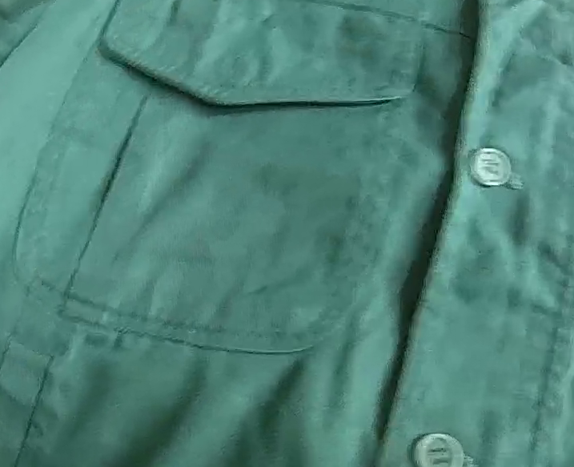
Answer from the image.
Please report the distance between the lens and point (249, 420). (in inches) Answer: Roughly 6.2 inches
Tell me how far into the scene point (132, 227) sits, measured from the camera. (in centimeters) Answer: Roughly 18.6 centimeters
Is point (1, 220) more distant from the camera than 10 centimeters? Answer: Yes
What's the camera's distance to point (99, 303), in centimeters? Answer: Roughly 17.8 centimeters
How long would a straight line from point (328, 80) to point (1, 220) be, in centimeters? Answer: Roughly 15.0 centimeters
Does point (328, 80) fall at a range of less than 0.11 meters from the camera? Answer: No
